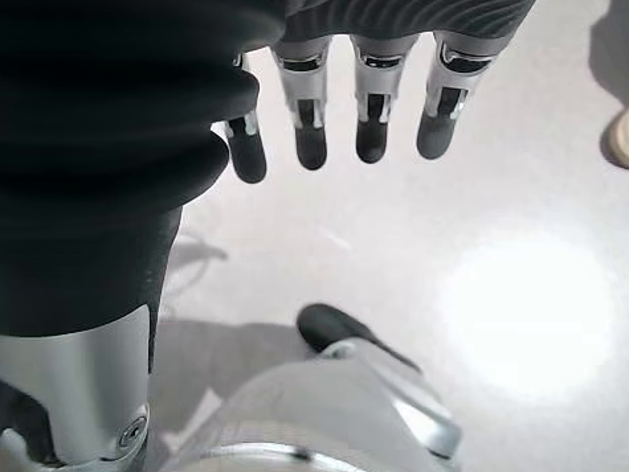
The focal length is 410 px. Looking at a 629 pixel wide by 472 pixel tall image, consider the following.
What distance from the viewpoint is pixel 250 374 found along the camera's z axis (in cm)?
60.8

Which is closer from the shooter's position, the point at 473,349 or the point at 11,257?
the point at 11,257

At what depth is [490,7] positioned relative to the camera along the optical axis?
0.078 metres

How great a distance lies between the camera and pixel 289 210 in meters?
0.633

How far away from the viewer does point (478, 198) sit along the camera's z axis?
1.926 ft

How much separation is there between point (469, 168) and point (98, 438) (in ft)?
1.995

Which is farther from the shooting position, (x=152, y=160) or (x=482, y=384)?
(x=482, y=384)

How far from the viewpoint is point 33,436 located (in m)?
0.062

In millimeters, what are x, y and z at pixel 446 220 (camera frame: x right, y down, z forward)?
(198, -23, 591)

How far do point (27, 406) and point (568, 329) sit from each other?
0.630m

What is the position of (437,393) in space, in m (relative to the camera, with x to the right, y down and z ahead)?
(0.171, 0.218, 0.559)

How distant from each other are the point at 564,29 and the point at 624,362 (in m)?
0.504

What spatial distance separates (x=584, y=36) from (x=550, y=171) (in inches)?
9.09

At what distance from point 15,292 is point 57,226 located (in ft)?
0.035

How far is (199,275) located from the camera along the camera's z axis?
640mm

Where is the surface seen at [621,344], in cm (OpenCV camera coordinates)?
(41.7, 14.8, 52.8)

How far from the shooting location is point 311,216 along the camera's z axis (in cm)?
62.7

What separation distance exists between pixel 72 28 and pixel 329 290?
1.897 ft

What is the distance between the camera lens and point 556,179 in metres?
0.571

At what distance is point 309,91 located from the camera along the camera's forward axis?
0.394ft

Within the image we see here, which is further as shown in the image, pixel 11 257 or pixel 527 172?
pixel 527 172
